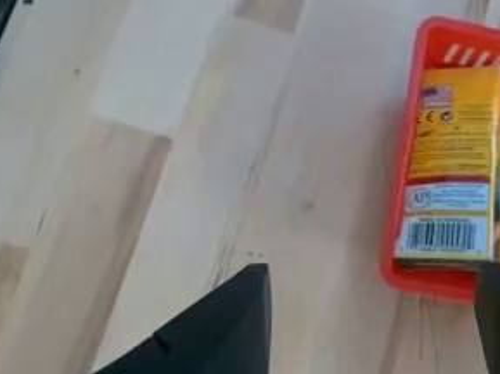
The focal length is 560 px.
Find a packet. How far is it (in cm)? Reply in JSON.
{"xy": [448, 222], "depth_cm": 21.2}
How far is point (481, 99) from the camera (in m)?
0.239
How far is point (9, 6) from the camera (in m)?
0.269
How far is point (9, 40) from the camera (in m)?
0.266
